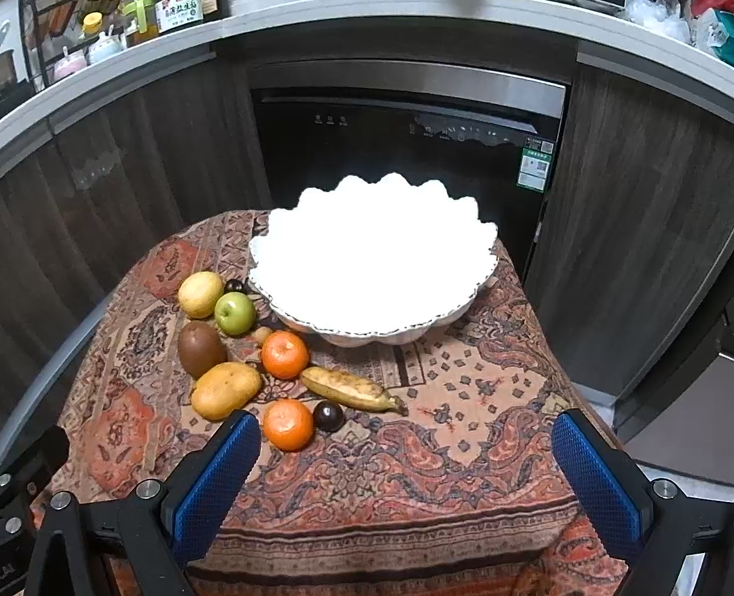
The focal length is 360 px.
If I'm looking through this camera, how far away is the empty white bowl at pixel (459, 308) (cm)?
approximately 32.1 cm
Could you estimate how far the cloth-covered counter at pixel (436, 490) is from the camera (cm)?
approximately 26.6 cm
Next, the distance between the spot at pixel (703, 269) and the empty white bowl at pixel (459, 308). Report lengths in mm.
approximately 466 mm
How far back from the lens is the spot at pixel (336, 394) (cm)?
approximately 32.4 cm
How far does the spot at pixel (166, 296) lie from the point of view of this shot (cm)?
approximately 46.4 cm
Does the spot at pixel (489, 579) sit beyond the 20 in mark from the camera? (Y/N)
N
